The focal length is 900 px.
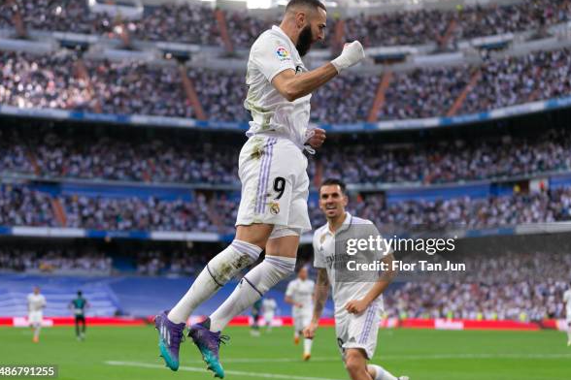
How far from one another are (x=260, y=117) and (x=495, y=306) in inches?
1870

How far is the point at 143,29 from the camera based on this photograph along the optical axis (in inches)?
2775

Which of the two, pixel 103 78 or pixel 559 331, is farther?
pixel 103 78

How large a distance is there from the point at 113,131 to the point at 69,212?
8096mm

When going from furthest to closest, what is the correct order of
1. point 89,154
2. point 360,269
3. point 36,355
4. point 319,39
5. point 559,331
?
point 89,154
point 559,331
point 36,355
point 360,269
point 319,39

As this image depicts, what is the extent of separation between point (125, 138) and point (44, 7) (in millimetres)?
11857

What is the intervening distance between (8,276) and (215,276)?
179ft

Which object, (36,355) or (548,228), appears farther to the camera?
(548,228)

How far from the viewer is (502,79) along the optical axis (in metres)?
63.6

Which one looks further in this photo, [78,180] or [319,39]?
[78,180]

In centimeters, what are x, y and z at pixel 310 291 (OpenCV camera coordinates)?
(84, 343, 3045)

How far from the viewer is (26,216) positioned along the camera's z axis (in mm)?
60650

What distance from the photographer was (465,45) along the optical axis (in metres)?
67.5

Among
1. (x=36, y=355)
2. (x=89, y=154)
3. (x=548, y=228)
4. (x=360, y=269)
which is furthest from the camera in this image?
(x=89, y=154)

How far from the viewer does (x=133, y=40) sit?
230 feet

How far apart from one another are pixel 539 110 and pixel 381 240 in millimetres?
49989

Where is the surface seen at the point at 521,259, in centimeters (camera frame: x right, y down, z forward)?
(1484, 436, 5664)

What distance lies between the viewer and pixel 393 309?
58087 millimetres

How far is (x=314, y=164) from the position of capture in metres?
69.4

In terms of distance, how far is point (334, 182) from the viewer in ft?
37.4

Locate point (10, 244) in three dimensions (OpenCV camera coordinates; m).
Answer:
(-19.29, 3.84, 63.09)

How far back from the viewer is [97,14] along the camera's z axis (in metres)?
70.4

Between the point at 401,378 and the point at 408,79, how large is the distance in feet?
194
